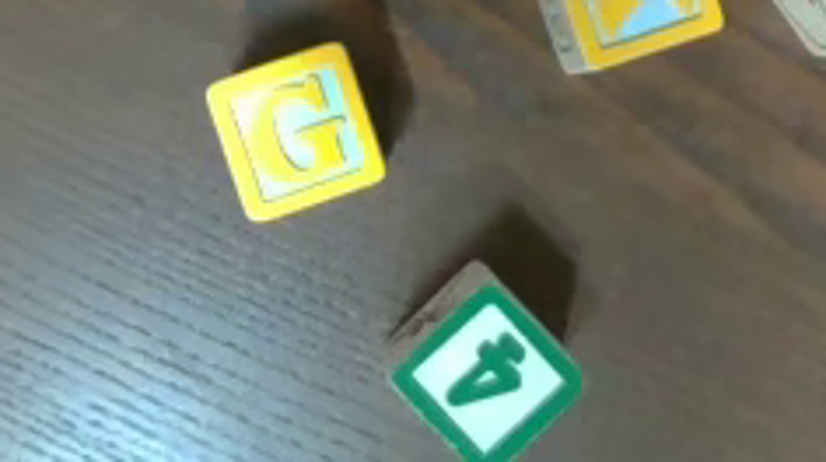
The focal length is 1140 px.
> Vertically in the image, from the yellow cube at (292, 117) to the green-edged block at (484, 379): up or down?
down
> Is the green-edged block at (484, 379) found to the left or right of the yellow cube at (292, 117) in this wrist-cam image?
right
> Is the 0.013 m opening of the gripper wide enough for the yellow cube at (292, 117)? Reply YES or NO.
NO
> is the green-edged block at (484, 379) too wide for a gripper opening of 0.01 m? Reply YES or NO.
YES
